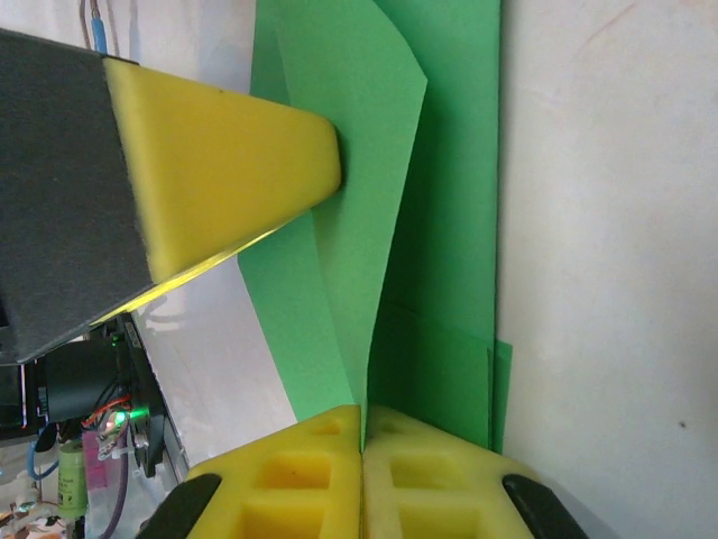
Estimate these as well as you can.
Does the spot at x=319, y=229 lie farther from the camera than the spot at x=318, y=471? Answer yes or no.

yes

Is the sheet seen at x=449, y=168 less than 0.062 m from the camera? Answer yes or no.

no

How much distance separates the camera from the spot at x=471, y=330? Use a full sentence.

As far as I can tell, the spot at x=471, y=330 is 0.078 m from the camera.

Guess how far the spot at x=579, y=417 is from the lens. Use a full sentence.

From where the picture was taken, the spot at x=579, y=417 is about 0.065 m away.

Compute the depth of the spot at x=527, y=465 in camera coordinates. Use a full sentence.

The distance from the camera to the spot at x=527, y=465 comes out to 0.072 m.

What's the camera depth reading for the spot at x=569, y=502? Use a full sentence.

The spot at x=569, y=502 has a depth from the camera of 0.066 m.

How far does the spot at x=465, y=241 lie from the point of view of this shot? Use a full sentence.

Relative to the camera, the spot at x=465, y=241 sits at a depth of 0.078 m.

